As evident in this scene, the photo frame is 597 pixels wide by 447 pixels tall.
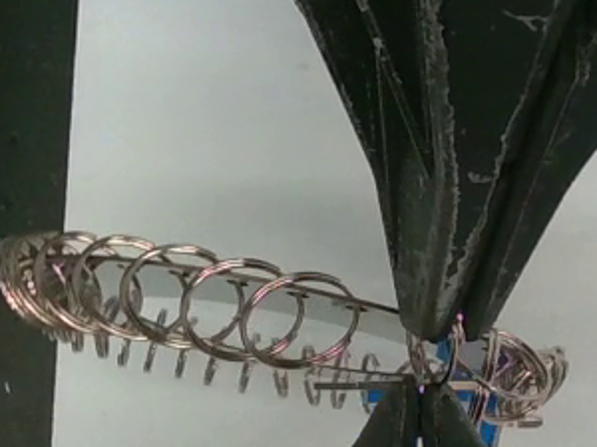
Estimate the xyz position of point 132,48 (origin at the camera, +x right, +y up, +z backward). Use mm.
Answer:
(-69, 73, -356)

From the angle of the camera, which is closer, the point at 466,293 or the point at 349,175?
the point at 466,293

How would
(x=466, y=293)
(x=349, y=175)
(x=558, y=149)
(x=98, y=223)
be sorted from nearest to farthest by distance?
(x=558, y=149) < (x=466, y=293) < (x=98, y=223) < (x=349, y=175)

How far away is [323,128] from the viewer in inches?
14.29

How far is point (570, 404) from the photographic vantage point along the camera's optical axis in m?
0.35

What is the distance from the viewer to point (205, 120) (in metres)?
0.35

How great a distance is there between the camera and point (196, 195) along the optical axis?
0.34 meters

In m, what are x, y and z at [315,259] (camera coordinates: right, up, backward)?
(0.008, -0.016, -0.346)

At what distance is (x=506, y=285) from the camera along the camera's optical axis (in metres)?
0.12

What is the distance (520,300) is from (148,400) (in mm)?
173

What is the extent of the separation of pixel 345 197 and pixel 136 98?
9.7 cm

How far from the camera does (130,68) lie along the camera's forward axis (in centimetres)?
35.4

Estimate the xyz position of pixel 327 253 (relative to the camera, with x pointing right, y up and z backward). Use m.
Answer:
(0.013, -0.014, -0.348)

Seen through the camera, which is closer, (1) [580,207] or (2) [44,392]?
(2) [44,392]

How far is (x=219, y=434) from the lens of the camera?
31.9 cm

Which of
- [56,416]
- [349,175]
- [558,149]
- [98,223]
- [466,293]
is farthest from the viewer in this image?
[349,175]

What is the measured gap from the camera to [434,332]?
13.0 cm

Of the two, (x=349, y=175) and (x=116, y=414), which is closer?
(x=116, y=414)

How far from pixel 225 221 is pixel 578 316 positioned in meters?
0.17

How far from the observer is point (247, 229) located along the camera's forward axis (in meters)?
0.34

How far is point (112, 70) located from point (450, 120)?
278 millimetres

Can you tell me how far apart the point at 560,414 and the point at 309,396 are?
0.406 ft

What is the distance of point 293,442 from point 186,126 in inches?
5.61
